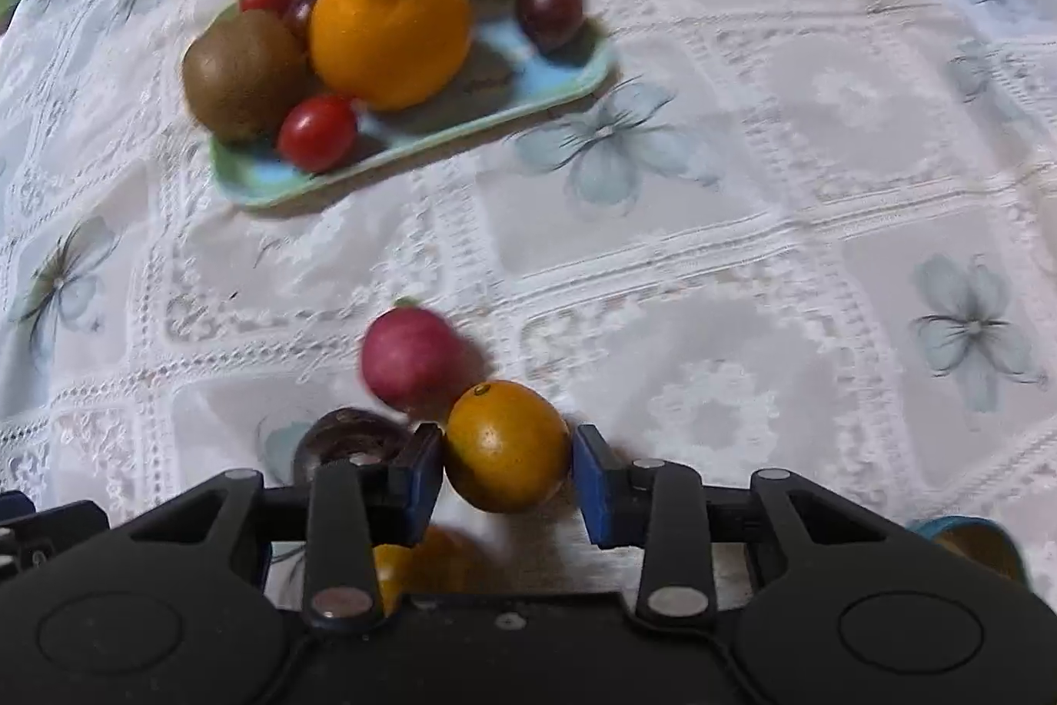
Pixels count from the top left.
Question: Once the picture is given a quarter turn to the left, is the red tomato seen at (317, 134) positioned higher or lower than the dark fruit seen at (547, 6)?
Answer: Lower

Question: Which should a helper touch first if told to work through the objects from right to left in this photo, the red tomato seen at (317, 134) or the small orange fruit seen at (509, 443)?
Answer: The small orange fruit

